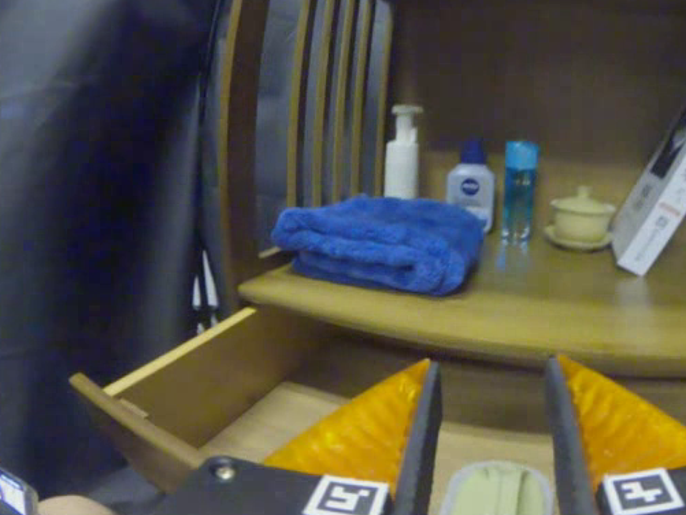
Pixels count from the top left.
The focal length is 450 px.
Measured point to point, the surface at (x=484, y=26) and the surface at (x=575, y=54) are 140 millimetres apart.
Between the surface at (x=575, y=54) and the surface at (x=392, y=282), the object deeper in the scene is the surface at (x=575, y=54).
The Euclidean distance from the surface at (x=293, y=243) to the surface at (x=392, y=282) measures 99 millimetres.
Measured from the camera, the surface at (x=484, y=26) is 528 millimetres away.
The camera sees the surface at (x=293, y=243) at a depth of 411 millimetres.
